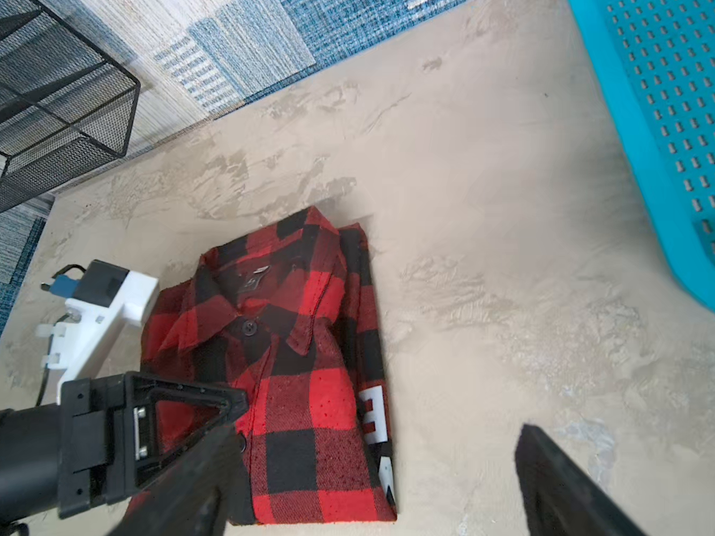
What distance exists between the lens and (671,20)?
273 mm

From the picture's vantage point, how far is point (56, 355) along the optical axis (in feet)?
0.882

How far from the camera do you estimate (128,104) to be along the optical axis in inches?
19.58

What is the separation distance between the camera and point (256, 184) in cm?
45.1

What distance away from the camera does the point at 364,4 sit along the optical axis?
432mm

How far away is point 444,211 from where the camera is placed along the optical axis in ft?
1.049

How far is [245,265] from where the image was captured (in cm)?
35.8

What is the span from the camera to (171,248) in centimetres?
48.4

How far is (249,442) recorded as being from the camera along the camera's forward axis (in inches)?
10.84

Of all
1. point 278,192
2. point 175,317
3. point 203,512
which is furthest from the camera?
point 278,192

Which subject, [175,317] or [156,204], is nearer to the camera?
[175,317]

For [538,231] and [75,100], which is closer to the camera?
[538,231]

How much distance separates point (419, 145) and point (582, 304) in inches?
7.95

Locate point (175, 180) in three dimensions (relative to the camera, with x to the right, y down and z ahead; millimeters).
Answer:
(-264, -122, 537)

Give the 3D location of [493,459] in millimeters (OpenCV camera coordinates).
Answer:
(91, 119, 244)

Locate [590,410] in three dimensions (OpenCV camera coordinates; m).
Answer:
(0.148, 0.084, 0.227)

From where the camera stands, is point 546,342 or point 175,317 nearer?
point 546,342

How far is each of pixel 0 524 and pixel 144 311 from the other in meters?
0.125

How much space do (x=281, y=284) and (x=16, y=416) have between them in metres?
0.180

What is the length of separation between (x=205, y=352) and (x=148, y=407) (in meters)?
0.096

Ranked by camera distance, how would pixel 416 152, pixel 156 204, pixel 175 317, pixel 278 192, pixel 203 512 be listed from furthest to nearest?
pixel 156 204 → pixel 278 192 → pixel 175 317 → pixel 416 152 → pixel 203 512

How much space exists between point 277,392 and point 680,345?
26.9 centimetres

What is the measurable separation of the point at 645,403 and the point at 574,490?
0.199 m
